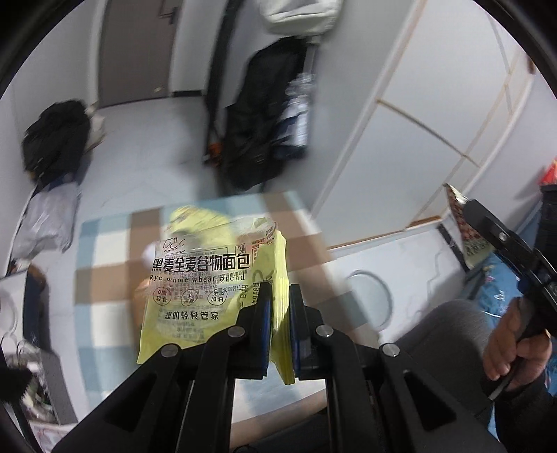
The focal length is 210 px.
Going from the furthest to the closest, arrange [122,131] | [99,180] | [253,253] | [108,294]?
[122,131]
[99,180]
[108,294]
[253,253]

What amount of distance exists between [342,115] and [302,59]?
18.8 cm

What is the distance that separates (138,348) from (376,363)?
274 mm

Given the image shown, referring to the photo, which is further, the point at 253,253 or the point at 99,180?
the point at 99,180

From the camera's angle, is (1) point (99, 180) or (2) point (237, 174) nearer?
(2) point (237, 174)

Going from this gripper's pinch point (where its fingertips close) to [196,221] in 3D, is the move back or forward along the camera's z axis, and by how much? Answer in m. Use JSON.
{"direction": "forward", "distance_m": 0.172}

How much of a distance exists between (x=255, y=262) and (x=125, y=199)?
1.019m

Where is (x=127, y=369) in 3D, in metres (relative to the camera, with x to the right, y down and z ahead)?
(-0.188, 0.165, 0.181)

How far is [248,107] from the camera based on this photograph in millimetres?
441

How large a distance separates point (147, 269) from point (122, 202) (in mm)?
802

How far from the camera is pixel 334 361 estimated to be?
2.46 inches

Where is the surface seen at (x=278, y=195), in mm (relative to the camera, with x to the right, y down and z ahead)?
(1, -88, 442)

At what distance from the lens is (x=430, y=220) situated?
4.183 feet

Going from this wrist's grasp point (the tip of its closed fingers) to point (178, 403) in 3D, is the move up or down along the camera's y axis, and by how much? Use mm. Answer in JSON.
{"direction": "down", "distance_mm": 21}

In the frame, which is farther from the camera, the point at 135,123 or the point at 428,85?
the point at 135,123

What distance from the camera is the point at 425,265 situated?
3.730ft

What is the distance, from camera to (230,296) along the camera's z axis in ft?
0.407

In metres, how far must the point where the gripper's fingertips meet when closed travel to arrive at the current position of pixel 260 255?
0.027

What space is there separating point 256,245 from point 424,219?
1.502 m

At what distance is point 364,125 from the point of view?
36.8cm

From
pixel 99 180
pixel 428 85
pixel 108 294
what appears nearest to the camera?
pixel 108 294

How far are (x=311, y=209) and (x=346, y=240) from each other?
35.3 cm

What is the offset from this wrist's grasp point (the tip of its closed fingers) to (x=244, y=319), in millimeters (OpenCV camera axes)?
(-15, 3, -37)

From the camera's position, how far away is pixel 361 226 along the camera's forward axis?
2.570 ft

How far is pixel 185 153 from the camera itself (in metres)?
1.155

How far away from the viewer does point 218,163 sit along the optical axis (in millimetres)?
1089

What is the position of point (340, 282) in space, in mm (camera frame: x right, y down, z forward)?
(108, 77, 352)
